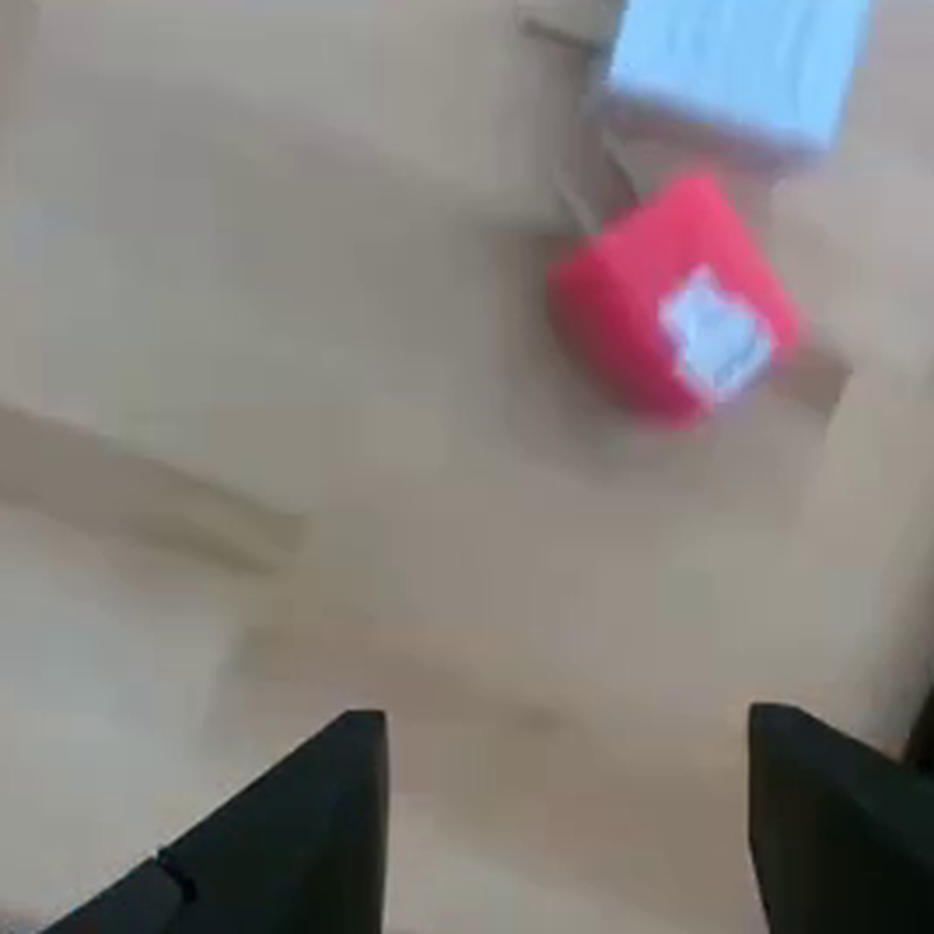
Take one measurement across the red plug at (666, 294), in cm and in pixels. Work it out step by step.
Actual span ≈ 3.9 cm
Edges: (615, 221), (737, 396)
Apparent span = sqrt((737 - 615)^2 + (396 - 221)^2) = 213 px
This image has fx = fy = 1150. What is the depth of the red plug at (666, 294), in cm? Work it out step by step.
Distance from the camera = focal length * actual span / apparent span = 1150 * 3.9 / 213 = 21.1 cm
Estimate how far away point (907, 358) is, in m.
0.25
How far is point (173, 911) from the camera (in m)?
0.07
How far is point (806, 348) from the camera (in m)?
0.25
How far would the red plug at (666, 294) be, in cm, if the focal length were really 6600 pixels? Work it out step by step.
Distance from the camera = focal length * actual span / apparent span = 6600 * 3.9 / 213 = 120.8 cm
